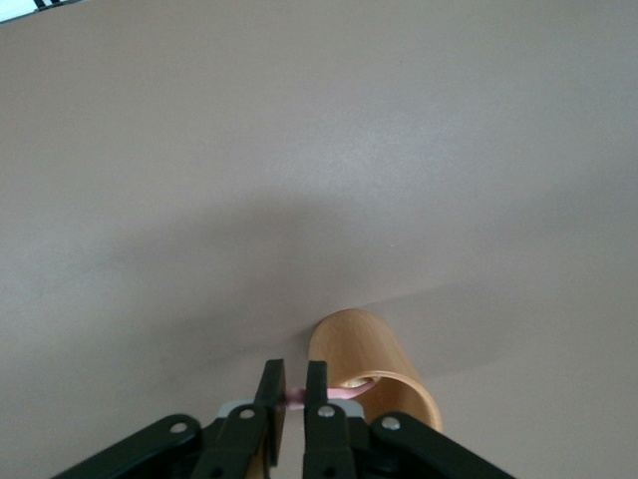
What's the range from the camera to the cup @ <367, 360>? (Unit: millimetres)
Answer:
255 millimeters
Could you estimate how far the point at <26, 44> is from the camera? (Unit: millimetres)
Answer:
323 millimeters
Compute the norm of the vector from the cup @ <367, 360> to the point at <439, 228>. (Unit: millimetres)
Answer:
152 millimeters
